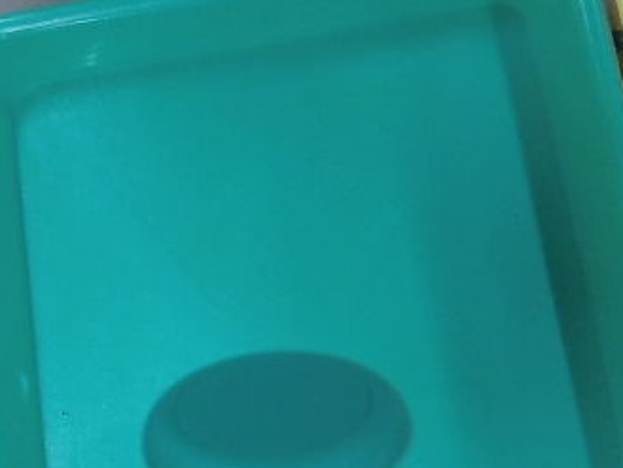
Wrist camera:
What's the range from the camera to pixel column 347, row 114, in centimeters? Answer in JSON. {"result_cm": 35.4}
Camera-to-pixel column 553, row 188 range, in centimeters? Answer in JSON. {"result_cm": 34.7}
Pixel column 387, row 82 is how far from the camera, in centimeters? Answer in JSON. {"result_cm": 35.7}
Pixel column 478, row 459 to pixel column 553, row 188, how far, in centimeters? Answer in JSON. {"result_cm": 10.6}
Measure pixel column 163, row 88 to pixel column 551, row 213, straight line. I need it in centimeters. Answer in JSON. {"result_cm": 15.9}
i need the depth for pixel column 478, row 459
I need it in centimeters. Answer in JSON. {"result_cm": 32.3}
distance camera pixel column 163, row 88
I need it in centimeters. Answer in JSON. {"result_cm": 35.7}
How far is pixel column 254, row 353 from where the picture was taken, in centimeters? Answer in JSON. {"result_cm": 33.2}
